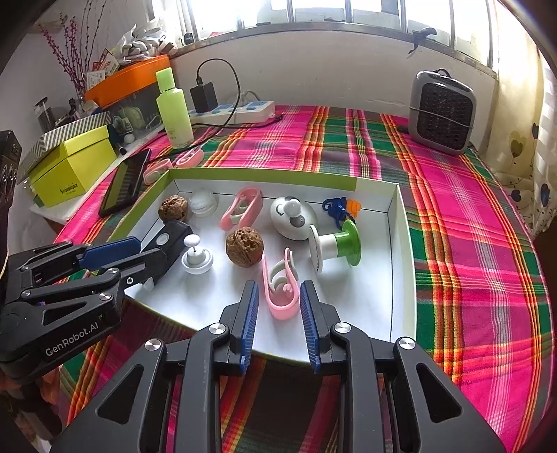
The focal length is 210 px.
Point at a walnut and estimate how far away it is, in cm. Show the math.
Pixel: (244, 243)
Edges: (236, 230), (252, 265)
Size in pixels = sqrt((252 - 236)**2 + (265 - 230)**2) = 38 px
True size ~ 2.8 cm
Depth = focal length * true size / size in pixels = 210 * 2.8 / 38 = 15.5 cm
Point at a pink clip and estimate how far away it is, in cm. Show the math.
Pixel: (242, 213)
Edges: (232, 203), (255, 219)
Size in pixels = sqrt((255 - 232)**2 + (219 - 203)**2) = 28 px
True size ~ 2.5 cm
Depth = focal length * true size / size in pixels = 210 * 2.5 / 28 = 18.8 cm
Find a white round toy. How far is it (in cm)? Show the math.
Pixel: (292, 216)
Edges: (285, 236), (300, 200)
Size in pixels = sqrt((300 - 285)**2 + (236 - 200)**2) = 39 px
True size ~ 3.1 cm
Depth = focal length * true size / size in pixels = 210 * 3.1 / 39 = 16.7 cm
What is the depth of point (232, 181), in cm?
20.8
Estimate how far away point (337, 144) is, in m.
0.280
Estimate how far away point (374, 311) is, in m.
0.129
